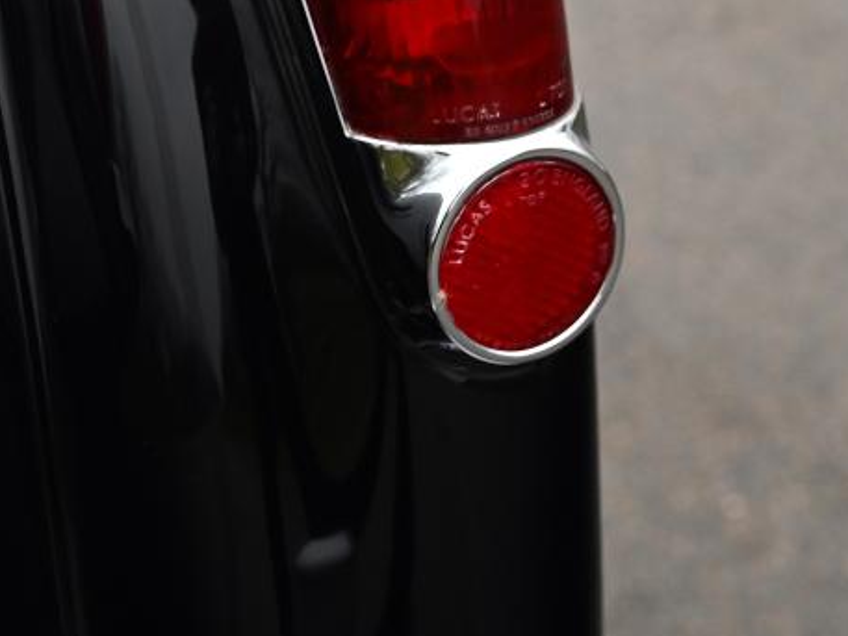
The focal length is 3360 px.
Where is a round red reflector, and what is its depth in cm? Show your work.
Pixel: (527, 254)
Edges: (468, 338), (587, 169)
Size in the image = √((587 - 468)² + (338 - 169)²) = 207 px
Real size ≈ 4.7 cm
Distance from the camera = focal length · real size / size in the image = 3360 · 4.7 / 207 = 76.3 cm
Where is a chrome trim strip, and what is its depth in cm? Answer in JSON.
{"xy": [394, 165], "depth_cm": 75.3}
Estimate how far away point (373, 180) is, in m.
0.75
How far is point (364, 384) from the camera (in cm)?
74.8
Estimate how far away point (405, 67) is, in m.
0.76
